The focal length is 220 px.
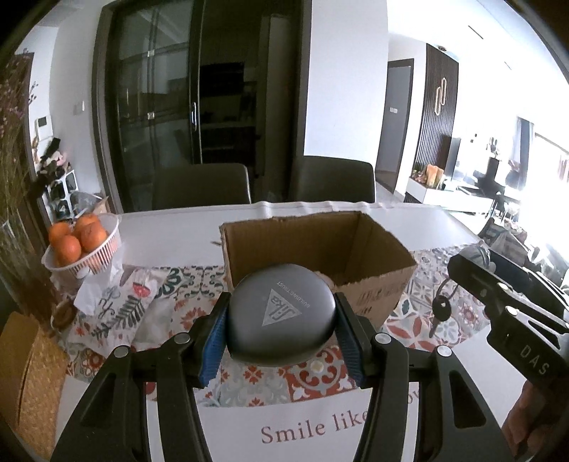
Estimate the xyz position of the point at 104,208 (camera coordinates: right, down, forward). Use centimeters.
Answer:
(-141.9, -26.5, 130.6)

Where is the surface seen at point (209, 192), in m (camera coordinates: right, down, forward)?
(-0.249, -0.168, 0.707)

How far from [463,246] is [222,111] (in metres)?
1.65

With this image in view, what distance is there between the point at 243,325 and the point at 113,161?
1.89 metres

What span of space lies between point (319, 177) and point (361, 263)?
0.59 meters

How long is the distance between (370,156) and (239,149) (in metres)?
1.03

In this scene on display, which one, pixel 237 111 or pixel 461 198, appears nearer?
pixel 237 111

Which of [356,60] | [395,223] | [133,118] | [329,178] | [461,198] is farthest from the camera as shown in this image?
[461,198]

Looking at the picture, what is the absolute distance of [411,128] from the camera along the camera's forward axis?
226.3 centimetres

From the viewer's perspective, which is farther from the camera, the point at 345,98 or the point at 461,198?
the point at 461,198

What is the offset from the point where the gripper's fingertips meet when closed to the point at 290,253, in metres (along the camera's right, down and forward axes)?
(0.013, -0.014, 0.230)

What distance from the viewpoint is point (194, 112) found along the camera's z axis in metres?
1.23

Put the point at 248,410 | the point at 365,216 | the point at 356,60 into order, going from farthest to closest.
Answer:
1. the point at 356,60
2. the point at 365,216
3. the point at 248,410

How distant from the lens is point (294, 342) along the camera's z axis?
0.297ft

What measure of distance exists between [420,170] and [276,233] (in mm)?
2950

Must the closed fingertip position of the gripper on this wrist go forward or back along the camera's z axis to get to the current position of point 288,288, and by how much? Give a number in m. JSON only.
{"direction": "back", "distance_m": 0.028}

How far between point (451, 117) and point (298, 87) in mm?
2432

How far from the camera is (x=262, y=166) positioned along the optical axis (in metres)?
1.68

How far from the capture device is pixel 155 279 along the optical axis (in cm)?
36.2

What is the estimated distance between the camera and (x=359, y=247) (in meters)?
0.37

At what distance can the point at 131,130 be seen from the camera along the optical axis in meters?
1.19

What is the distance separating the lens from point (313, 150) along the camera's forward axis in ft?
4.68

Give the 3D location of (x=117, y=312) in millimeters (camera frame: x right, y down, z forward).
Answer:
(-260, 113, 260)

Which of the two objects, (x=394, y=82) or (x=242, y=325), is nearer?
(x=242, y=325)

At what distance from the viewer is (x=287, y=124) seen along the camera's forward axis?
148.6 centimetres

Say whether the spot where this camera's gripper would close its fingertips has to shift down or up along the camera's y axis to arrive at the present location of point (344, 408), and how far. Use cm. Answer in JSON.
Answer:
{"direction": "down", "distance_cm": 19.0}

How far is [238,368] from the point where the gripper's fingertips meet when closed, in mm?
214
